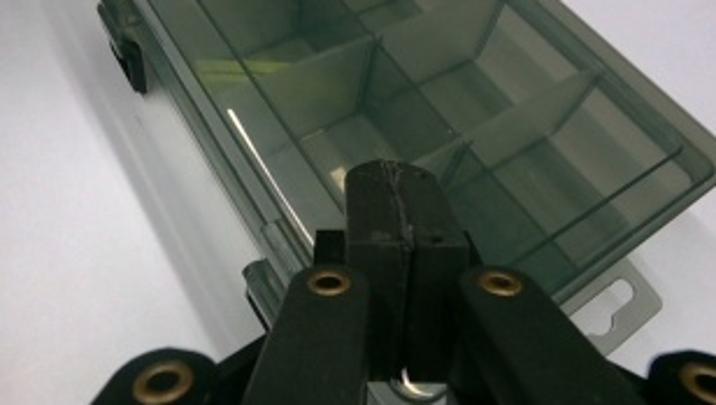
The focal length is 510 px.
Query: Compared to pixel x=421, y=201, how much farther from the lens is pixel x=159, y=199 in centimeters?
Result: How much farther pixel x=159, y=199 is than pixel x=421, y=201 from the camera: 8.4 cm.
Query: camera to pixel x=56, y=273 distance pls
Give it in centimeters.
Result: The range from the camera to pixel x=56, y=273 is 15.9 cm.
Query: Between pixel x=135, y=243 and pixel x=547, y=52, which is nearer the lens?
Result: Out of pixel x=547, y=52 and pixel x=135, y=243, closest to the camera is pixel x=135, y=243.
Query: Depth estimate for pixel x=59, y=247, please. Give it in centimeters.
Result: As far as I can tell, pixel x=59, y=247 is 16.2 cm from the camera.
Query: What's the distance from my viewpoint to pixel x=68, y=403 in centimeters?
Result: In this image, the depth of pixel x=68, y=403 is roughly 14.2 cm.
